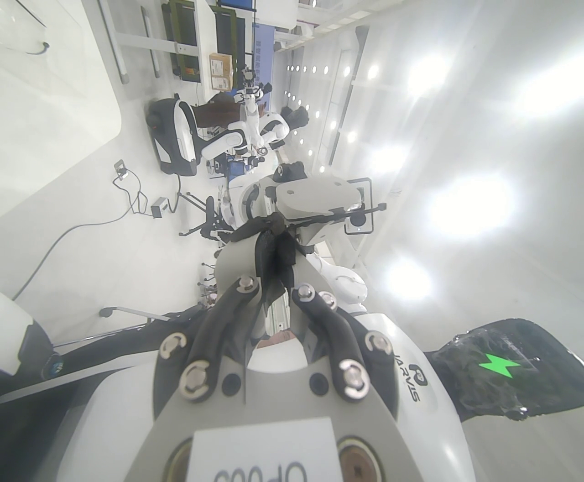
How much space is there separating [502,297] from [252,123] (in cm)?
471.9

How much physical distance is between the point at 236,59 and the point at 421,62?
13.928 ft

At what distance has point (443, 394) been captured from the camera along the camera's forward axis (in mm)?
351

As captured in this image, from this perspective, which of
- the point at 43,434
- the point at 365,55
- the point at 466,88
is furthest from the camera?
the point at 365,55

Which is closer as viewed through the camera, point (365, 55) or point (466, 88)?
point (466, 88)

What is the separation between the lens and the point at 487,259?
3537 mm

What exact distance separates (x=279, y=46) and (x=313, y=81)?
4.838 ft

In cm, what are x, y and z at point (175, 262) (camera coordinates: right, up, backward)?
(-138.3, -30.5, -266.8)

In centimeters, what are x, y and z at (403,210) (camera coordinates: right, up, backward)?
(290.7, 69.4, -483.6)

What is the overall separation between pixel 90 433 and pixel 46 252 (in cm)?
113.3

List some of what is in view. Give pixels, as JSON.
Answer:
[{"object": "thin black plastic zip tie", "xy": [365, 211]}]

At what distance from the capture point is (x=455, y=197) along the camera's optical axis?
391.7 cm

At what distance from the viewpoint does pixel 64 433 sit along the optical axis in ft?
1.52

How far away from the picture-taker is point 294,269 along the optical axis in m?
0.11

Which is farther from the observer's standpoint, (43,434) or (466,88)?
(466,88)

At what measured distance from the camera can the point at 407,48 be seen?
4.50 meters

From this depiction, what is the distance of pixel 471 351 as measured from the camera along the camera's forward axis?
424 mm

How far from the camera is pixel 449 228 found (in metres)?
4.04
